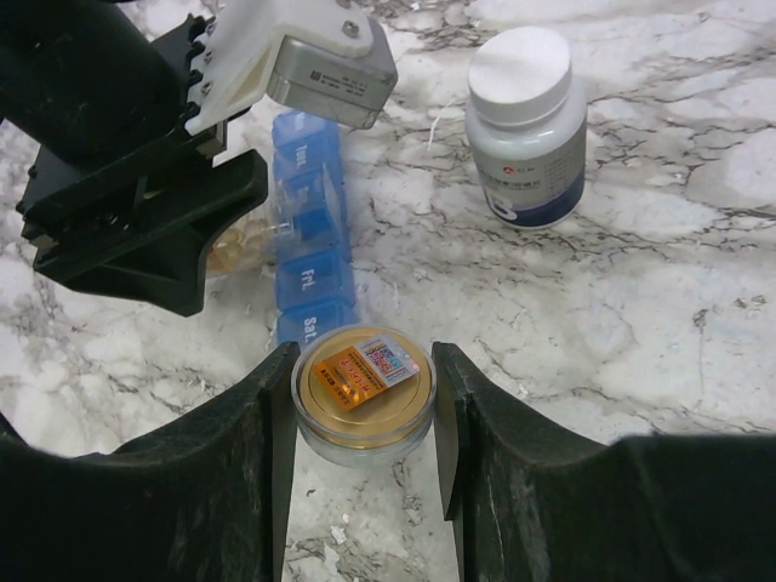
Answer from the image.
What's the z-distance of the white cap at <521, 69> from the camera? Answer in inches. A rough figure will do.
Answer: ~7 inches
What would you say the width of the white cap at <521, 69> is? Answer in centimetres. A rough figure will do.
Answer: ~4 centimetres
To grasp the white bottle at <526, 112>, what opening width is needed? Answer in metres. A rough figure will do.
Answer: ~0.05 metres
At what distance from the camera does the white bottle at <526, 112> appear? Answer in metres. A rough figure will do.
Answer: ~0.18 metres
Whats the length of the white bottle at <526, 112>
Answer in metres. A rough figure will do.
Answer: ~0.09 metres
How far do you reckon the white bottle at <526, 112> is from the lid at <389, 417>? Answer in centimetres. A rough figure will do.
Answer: ~12 centimetres
